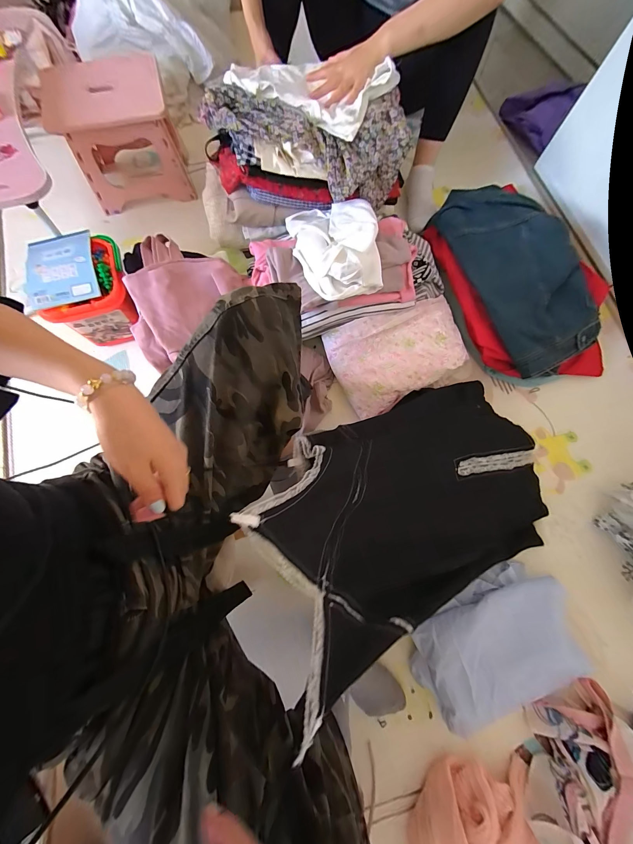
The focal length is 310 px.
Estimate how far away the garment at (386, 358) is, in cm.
71.7
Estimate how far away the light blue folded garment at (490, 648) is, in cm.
57.1
